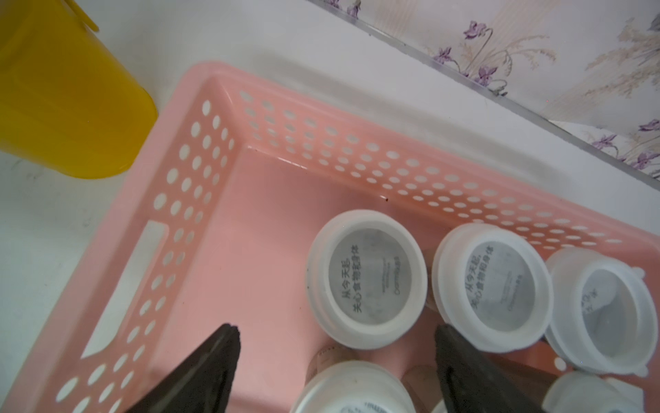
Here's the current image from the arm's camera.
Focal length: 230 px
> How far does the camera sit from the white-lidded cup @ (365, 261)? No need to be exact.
13 cm
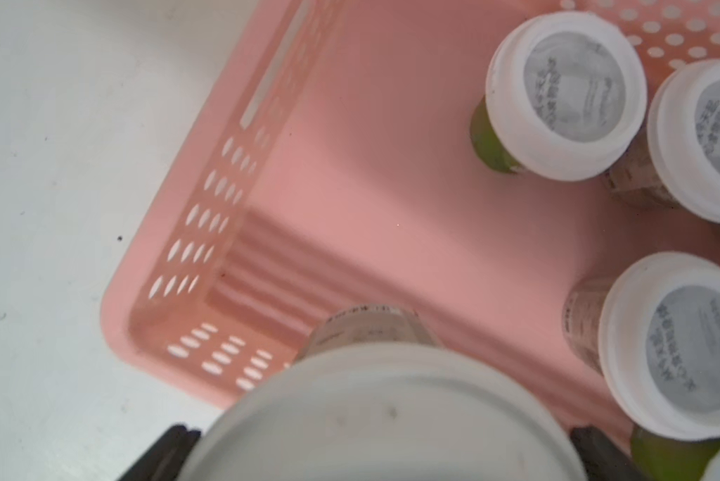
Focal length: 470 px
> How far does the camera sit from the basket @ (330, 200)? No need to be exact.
27 cm
